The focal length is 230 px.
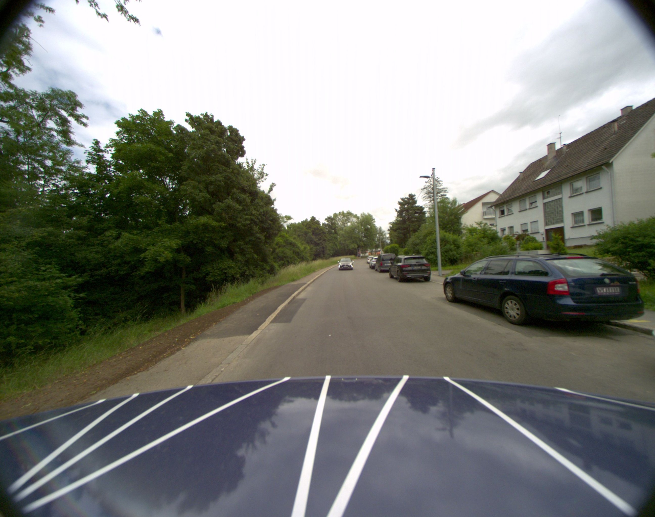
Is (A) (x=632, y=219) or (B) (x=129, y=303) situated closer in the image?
(B) (x=129, y=303)

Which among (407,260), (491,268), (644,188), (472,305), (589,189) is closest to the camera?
(472,305)

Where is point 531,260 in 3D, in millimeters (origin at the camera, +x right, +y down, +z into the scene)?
(13053, -4, 14780)

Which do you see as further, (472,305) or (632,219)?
(632,219)

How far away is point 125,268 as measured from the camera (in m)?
13.0

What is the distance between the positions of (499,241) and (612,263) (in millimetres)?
24176

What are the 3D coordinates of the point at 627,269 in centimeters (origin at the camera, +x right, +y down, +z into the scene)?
(957, 28, 736)

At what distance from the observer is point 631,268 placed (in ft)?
23.6

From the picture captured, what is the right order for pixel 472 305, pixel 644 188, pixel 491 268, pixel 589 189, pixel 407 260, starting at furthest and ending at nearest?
1. pixel 407 260
2. pixel 589 189
3. pixel 644 188
4. pixel 491 268
5. pixel 472 305

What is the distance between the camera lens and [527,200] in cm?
2574

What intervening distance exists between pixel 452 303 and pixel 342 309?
3925 millimetres

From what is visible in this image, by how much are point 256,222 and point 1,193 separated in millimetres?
11500

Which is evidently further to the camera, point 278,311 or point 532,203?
point 532,203

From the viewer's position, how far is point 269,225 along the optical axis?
49.9 feet

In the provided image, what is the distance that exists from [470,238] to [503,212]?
606 cm

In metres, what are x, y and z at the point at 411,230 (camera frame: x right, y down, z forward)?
(21.20, -7.78, 58.74)

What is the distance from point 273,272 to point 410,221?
47310 mm

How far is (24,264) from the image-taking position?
29.6 feet

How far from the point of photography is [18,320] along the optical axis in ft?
23.8

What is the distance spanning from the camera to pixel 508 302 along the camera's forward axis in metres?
5.05

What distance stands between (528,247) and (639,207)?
7087mm

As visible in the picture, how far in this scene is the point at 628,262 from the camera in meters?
7.30

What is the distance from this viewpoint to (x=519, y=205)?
89.9ft
